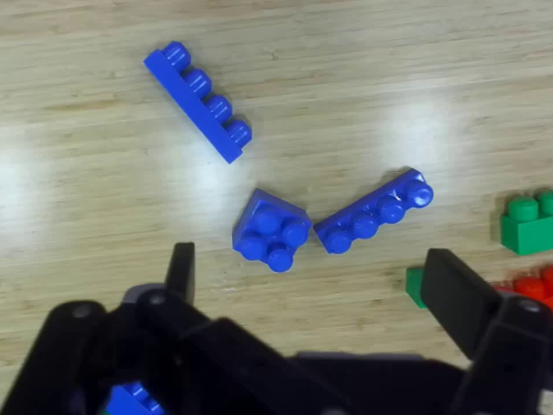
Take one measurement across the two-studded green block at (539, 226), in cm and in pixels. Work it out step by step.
True size ≈ 6.1 cm
Endpoints: (533, 197), (544, 250)
Size in pixels = √((544 − 533)² + (250 − 197)²) = 54 px
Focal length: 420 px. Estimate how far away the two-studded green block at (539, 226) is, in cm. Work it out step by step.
Distance = focal length × true size / size in pixels = 420 × 6.1 / 54 = 47.4 cm
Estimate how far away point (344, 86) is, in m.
0.43
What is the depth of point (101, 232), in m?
0.48
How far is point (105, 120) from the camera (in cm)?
43.9
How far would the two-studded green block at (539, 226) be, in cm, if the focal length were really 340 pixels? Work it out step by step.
Distance = focal length × true size / size in pixels = 340 × 6.1 / 54 = 38.4 cm
